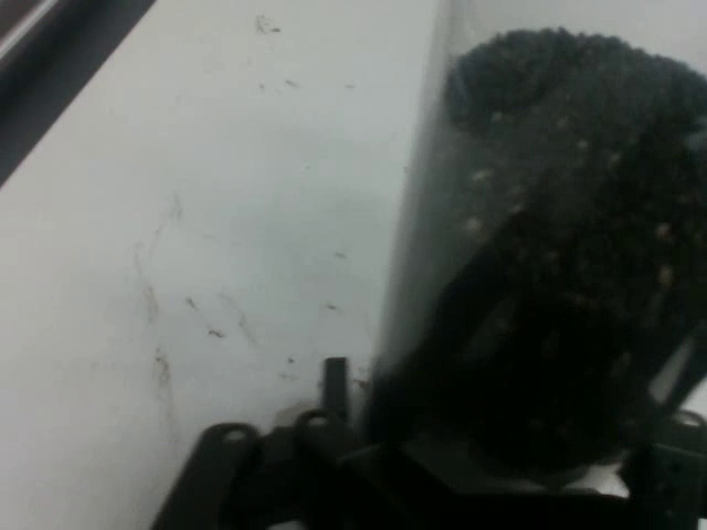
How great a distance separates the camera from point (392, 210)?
25.8cm

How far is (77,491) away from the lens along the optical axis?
186mm

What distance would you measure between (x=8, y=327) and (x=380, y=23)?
222 millimetres

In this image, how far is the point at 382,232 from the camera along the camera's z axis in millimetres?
251

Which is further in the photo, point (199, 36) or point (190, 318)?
point (199, 36)

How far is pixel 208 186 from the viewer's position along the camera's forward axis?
26.1 centimetres

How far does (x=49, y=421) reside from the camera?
199 millimetres

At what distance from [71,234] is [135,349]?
57 millimetres

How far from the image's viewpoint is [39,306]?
0.223 m

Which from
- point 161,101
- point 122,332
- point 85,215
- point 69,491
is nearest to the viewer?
point 69,491

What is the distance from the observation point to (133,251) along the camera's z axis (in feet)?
0.785

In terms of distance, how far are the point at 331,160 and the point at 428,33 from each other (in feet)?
0.339

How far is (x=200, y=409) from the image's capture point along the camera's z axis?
0.203 meters

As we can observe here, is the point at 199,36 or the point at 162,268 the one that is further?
the point at 199,36

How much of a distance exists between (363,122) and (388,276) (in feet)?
0.276

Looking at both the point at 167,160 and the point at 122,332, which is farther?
the point at 167,160

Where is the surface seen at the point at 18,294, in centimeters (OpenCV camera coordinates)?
(-11.2, 1.0, 22.6)

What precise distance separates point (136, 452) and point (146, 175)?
0.114m

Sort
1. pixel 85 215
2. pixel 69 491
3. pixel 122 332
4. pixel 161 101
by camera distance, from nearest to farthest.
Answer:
pixel 69 491 < pixel 122 332 < pixel 85 215 < pixel 161 101

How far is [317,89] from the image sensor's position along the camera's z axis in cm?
30.1

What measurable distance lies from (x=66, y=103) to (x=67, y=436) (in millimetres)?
160

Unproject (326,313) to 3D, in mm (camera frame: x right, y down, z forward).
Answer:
(-9, 17, 227)

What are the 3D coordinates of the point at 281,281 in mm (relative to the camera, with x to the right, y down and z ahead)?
(-26, 6, 234)
